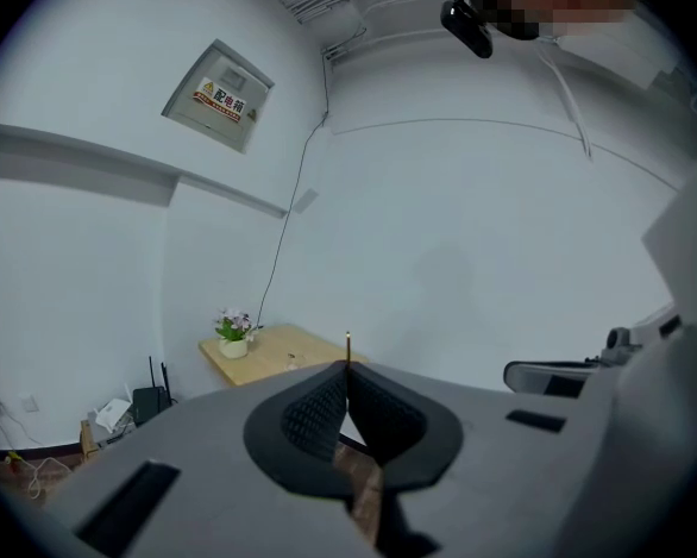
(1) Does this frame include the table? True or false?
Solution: True
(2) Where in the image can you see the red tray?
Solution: I can't see the red tray here.
